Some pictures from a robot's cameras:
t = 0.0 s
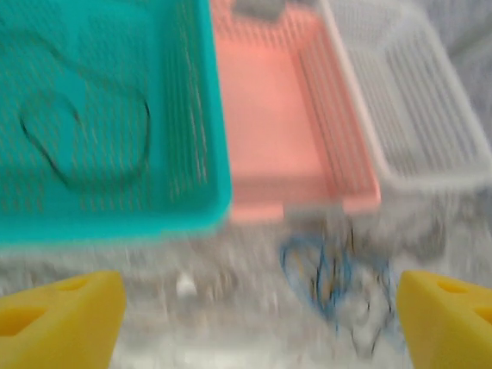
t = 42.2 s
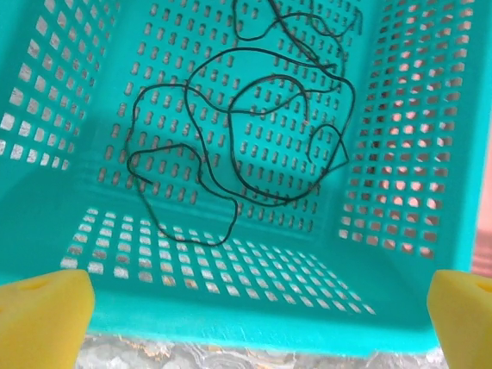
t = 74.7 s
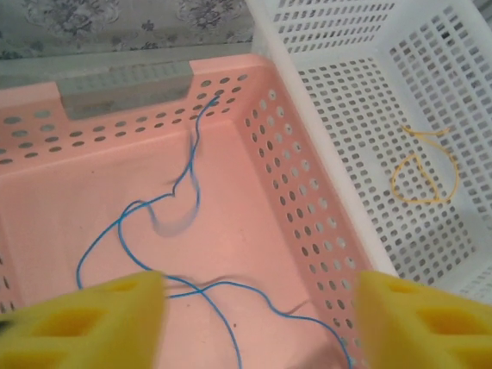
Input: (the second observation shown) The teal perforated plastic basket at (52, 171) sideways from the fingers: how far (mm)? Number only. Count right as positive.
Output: -112
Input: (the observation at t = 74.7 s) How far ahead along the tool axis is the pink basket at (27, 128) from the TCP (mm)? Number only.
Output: 116
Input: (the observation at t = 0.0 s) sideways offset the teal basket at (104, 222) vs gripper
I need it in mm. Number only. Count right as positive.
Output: -106
